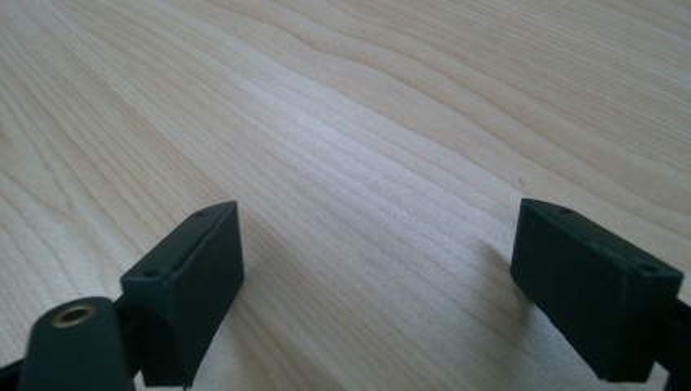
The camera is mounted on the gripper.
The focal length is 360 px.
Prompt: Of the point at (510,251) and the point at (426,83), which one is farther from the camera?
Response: Checking the point at (426,83) against the point at (510,251), the farther from the camera turns out to be the point at (426,83).

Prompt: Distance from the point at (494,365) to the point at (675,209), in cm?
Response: Measured in 3D, the distance from the point at (675,209) to the point at (494,365) is 8.0 cm.

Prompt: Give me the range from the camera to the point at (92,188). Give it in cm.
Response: From the viewpoint of this photo, the point at (92,188) is 11.6 cm away.

